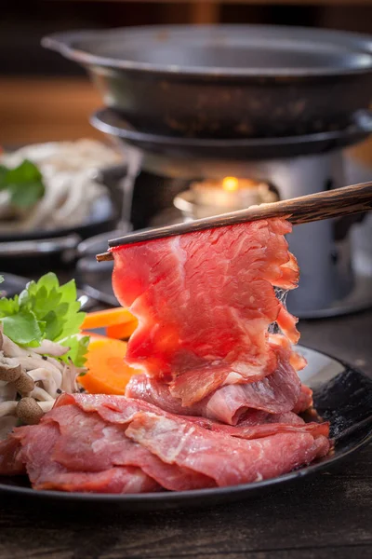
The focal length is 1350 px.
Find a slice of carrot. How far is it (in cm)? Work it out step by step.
Pixel: (106, 367)
Opposite edges: (105, 393), (107, 338)
Size in the image = √((107 − 105)² + (393 − 338)²) = 55 px
Physical size ≈ 3.2 cm
Depth = focal length × physical size / size in the image = 1350 × 3.2 / 55 = 78.5 cm
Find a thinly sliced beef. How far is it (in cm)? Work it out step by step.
Pixel: (224, 450)
Opposite edges: (126, 433), (326, 452)
Size in the image = √((326 − 126)² + (452 − 433)²) = 201 px
Physical size ≈ 10.0 cm
Depth = focal length × physical size / size in the image = 1350 × 10.0 / 201 = 67.2 cm
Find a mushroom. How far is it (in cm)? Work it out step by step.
Pixel: (42, 363)
Opposite edges: (19, 357), (61, 375)
Size in the image = √((61 − 19)² + (375 − 357)²) = 46 px
Physical size ≈ 2.5 cm
Depth = focal length × physical size / size in the image = 1350 × 2.5 / 46 = 73.4 cm
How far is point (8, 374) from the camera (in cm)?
69.6
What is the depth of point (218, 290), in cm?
73.6
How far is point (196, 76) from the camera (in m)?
0.932
